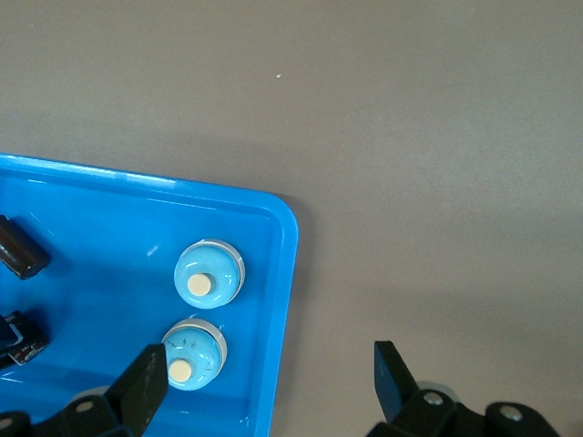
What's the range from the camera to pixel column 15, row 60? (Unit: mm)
331
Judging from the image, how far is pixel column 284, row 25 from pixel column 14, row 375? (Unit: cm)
44.7
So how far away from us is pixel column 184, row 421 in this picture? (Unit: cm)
35.4
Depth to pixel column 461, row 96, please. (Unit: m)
0.308
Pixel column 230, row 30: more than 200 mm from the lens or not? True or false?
true
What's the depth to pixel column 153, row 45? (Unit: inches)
12.6
